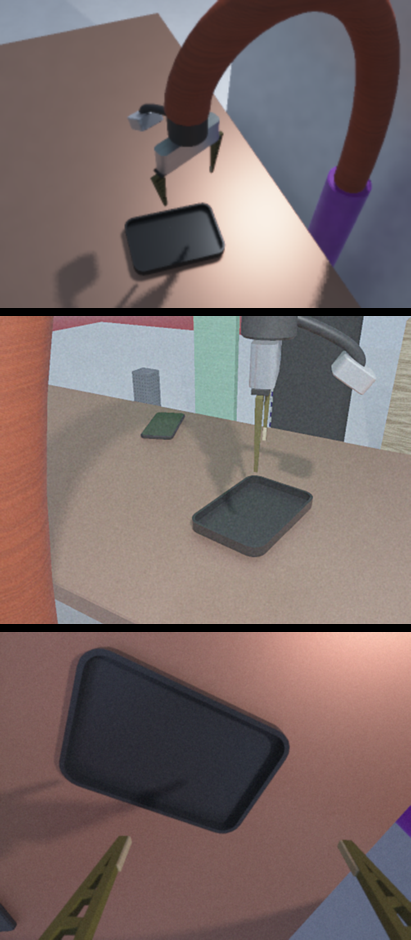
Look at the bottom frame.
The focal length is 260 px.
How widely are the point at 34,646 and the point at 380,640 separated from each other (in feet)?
0.795

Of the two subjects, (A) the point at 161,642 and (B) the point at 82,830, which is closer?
(A) the point at 161,642

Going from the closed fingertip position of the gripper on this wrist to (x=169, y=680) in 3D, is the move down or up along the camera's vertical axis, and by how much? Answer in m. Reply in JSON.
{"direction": "up", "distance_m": 0.099}

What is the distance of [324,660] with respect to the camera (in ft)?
0.618

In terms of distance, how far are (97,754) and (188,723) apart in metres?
0.083

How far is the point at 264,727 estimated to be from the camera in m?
0.198

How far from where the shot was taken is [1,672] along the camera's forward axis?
18.8 centimetres

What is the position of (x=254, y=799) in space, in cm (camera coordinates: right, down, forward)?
(4.4, 1.2, 23.4)

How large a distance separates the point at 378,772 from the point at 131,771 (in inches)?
8.89

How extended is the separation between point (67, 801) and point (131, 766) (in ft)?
0.257

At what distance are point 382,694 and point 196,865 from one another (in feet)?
0.799

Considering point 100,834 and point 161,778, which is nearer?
point 161,778

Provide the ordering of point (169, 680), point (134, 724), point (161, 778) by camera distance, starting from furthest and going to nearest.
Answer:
point (161, 778) → point (134, 724) → point (169, 680)

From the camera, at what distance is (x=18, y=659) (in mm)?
184

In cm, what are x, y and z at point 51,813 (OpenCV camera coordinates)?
(-15.4, 2.8, 25.7)

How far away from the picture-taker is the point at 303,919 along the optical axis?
0.366 meters

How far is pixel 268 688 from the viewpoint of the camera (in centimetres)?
19.8

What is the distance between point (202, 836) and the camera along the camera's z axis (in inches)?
10.91

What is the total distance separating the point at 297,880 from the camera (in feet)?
1.051

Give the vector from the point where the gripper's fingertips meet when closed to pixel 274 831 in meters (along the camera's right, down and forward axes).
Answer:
(0.061, 0.023, 0.153)

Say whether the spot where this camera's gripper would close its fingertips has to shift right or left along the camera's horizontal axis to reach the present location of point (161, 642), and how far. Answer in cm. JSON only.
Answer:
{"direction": "left", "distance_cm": 4.4}

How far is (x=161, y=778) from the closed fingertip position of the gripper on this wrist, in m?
0.128

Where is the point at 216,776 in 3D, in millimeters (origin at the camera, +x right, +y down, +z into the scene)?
(11, -9, 234)

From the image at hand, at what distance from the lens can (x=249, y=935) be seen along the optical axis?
386 millimetres

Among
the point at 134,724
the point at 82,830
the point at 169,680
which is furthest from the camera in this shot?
the point at 82,830

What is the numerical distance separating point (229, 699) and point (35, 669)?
143 millimetres
